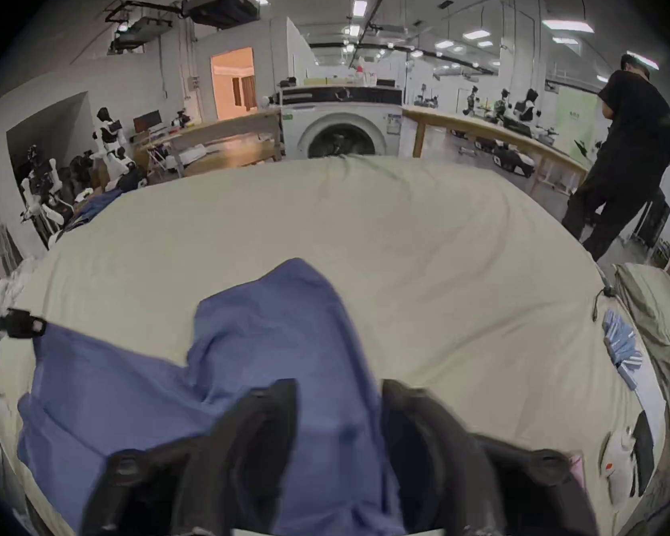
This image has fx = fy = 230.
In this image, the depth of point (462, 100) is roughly 181 in.
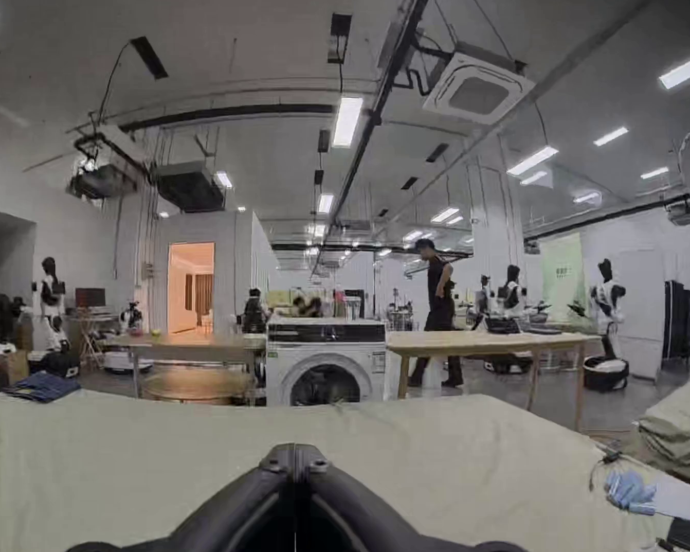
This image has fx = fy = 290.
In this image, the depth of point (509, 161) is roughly 259 in.
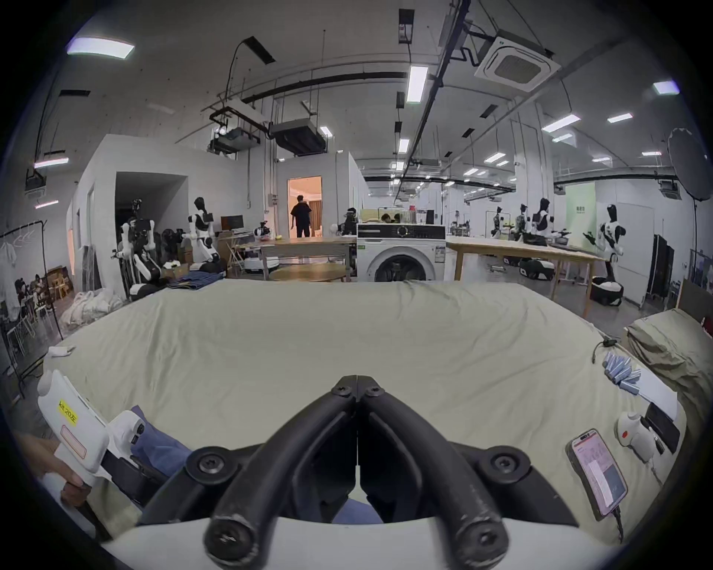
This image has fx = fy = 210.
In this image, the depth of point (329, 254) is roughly 62 in.
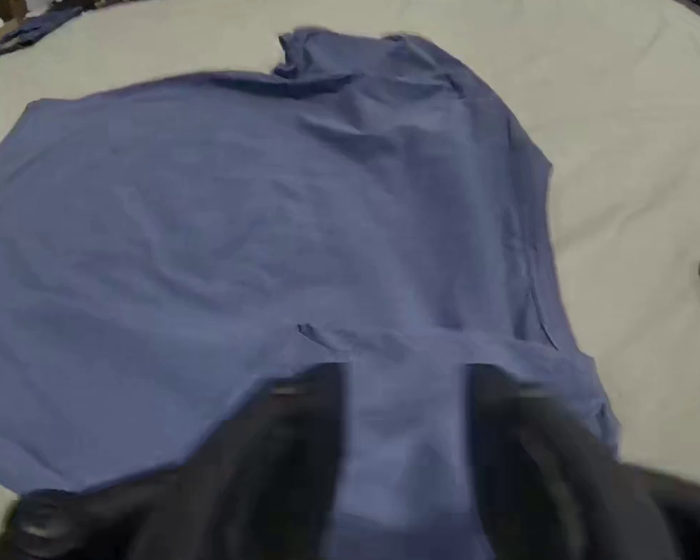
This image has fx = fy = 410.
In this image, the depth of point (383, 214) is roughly 11 in.
